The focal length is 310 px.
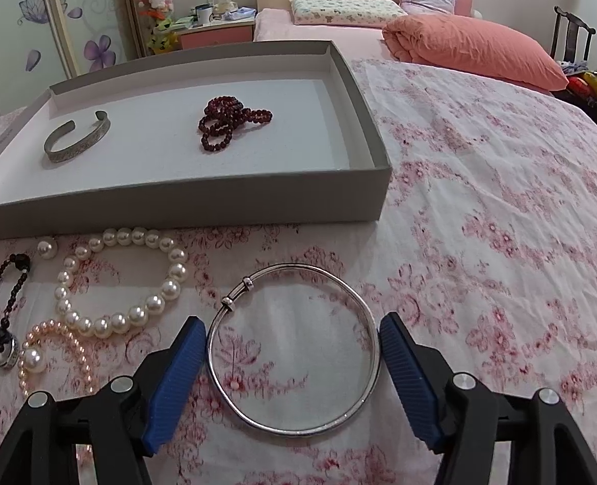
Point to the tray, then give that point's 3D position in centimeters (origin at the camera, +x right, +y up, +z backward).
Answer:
(171, 206), at (-6.0, 1.7, -13.9)

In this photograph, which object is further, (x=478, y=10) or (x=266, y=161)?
(x=478, y=10)

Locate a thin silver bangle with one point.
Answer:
[294,348]

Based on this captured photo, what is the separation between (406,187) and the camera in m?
0.176

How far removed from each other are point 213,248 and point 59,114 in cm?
29.4

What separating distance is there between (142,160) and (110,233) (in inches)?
2.79

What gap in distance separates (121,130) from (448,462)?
286mm

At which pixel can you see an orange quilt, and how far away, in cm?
(472, 42), 81.2 cm

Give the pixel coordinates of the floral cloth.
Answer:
(523, 235)

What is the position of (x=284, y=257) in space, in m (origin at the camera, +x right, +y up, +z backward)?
(-0.006, -0.007, -0.146)

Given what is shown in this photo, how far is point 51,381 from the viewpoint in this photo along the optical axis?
4.00 inches

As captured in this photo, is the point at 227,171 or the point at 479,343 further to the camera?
the point at 227,171

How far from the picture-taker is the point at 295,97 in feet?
0.791

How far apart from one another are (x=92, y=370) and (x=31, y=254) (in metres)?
0.099

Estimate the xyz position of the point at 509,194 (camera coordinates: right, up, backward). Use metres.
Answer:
(0.142, 0.032, -0.176)

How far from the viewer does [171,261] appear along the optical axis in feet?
0.456

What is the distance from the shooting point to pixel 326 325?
4.94 inches

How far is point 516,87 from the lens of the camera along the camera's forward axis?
310 millimetres

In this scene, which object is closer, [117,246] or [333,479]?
[333,479]

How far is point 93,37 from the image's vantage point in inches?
46.80

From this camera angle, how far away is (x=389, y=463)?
90mm
